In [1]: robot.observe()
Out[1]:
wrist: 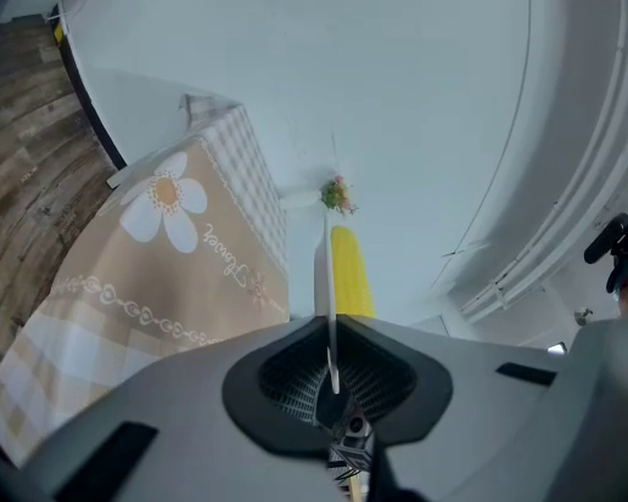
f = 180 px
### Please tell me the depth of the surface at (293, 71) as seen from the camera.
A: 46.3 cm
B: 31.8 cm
A

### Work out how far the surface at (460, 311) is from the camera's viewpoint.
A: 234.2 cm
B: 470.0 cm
A

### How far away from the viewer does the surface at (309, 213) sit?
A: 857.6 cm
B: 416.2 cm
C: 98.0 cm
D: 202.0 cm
C

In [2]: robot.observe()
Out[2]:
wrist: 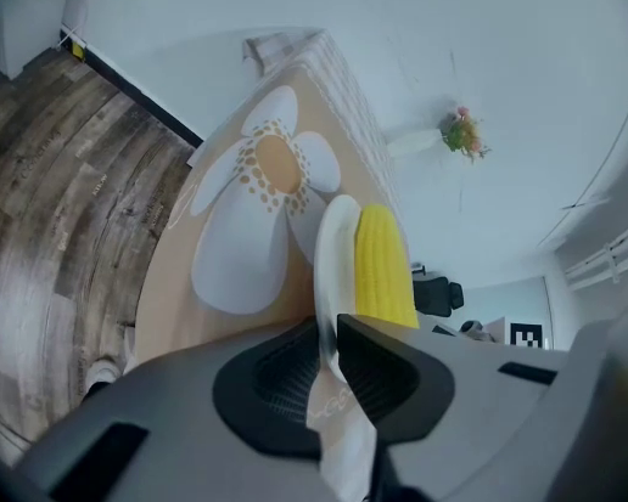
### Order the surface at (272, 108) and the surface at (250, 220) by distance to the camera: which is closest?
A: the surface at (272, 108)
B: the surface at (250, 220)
B

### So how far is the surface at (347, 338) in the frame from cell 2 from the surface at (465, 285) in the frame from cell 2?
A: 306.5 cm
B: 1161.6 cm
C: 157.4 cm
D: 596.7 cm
A

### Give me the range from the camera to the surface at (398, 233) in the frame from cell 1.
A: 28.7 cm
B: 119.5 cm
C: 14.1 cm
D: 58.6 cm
B

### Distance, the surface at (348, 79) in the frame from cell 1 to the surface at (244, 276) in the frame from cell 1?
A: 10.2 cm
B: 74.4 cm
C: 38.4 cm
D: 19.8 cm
B

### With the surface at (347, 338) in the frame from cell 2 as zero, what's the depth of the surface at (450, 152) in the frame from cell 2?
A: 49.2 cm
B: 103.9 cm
A

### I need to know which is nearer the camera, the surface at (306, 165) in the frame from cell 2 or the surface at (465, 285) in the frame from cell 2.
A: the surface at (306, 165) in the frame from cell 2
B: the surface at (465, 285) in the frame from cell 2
A

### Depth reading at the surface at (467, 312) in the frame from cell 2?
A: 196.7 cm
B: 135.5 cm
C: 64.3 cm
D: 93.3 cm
A

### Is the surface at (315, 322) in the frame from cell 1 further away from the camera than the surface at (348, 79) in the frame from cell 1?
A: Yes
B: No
B

